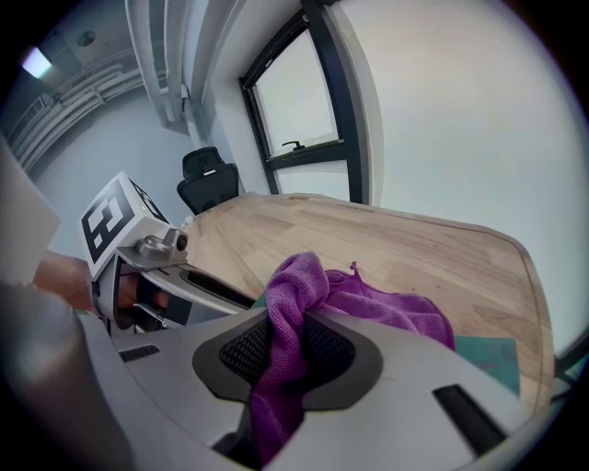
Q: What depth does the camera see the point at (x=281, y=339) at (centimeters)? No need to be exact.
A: ~9 cm
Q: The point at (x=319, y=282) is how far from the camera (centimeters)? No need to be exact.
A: ~11 cm
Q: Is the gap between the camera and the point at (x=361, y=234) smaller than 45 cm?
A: yes
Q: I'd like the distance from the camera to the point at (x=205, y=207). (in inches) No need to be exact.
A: ~40 in
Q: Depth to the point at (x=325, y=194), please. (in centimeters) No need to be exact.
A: ~88 cm
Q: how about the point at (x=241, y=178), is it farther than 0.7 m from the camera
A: yes
